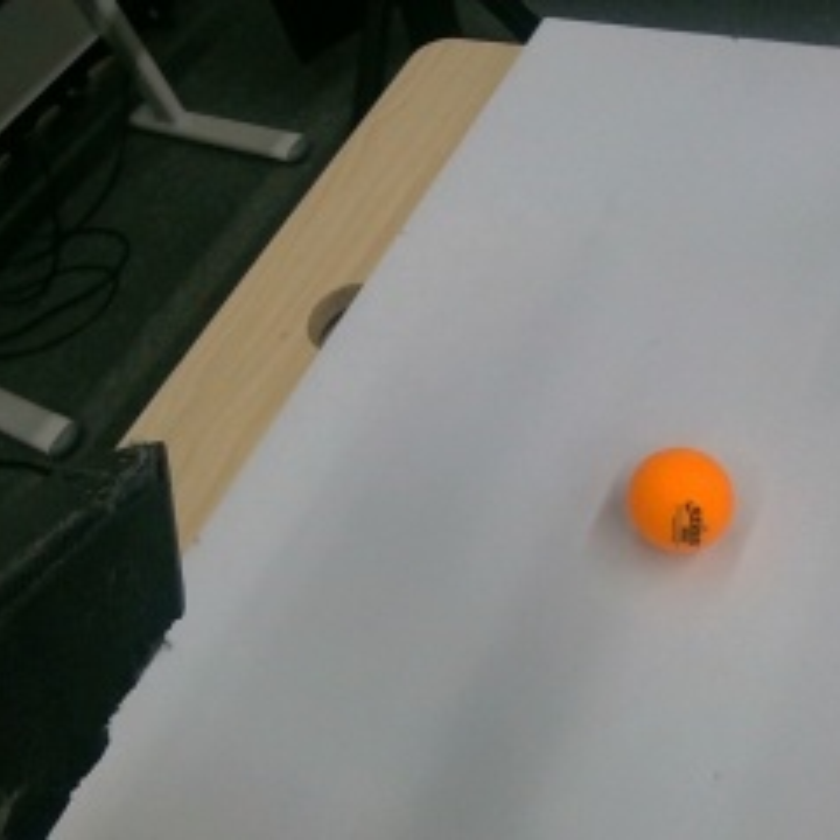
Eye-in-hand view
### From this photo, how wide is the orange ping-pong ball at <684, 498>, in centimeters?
Just about 4 centimeters.

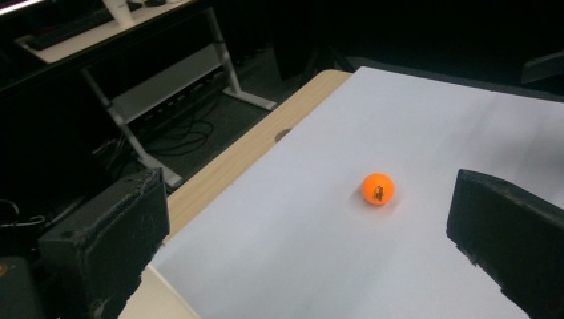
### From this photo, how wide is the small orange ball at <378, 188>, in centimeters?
Just about 4 centimeters.

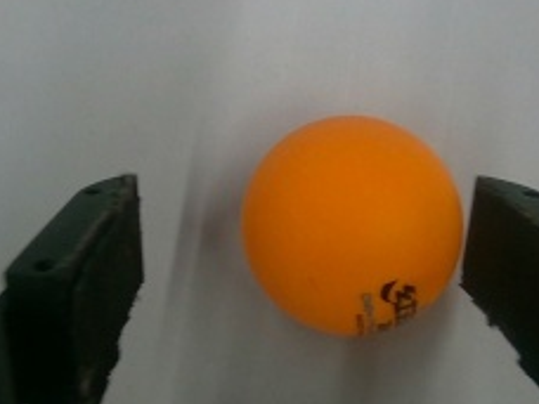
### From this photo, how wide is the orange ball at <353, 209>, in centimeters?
Just about 4 centimeters.

